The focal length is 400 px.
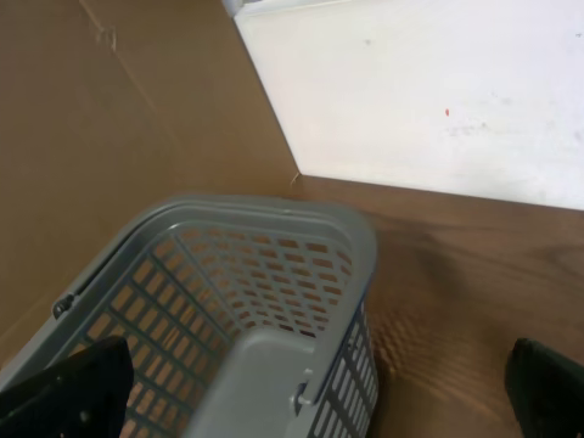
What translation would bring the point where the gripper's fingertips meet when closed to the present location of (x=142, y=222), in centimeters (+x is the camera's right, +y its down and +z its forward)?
(-17.1, -3.0, 35.7)

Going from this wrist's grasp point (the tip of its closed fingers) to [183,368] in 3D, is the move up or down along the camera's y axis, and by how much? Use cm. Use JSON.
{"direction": "down", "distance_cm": 15.8}

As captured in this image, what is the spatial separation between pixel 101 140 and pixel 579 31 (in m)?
0.60

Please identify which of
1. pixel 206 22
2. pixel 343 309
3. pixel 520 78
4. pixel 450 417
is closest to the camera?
pixel 343 309

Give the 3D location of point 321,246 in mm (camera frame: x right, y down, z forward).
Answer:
(31, 28, 408)

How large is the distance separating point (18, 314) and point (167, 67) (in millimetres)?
382

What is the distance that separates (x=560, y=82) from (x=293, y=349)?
50.0 centimetres

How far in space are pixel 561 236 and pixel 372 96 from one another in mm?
361

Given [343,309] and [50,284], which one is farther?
[50,284]

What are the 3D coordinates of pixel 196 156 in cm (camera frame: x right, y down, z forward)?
(-15.6, -10.3, 66.1)

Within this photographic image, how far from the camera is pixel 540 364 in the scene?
0.254 feet

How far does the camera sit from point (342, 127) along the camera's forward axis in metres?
0.73

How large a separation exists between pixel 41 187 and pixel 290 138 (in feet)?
1.53

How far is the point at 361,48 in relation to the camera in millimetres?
591

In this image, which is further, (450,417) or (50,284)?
(50,284)

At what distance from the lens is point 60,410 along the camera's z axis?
0.07 metres

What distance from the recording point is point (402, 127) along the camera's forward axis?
655mm

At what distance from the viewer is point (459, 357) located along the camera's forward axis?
1.632 feet

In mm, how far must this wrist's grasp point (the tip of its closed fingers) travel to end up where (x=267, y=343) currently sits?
519

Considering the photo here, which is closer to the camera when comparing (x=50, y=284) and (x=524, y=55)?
(x=524, y=55)

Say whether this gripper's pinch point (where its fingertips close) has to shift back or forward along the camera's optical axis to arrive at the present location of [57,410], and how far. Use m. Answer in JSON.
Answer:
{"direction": "back", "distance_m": 0.021}

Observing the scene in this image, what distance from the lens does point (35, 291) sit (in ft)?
1.65

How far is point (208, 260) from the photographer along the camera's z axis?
50.5cm

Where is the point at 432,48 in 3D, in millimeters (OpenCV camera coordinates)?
(194, -236, 532)

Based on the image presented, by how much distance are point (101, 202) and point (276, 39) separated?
381 millimetres

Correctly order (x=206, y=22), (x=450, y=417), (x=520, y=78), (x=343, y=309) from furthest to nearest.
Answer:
(x=206, y=22), (x=520, y=78), (x=450, y=417), (x=343, y=309)

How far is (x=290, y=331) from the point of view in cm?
56.8
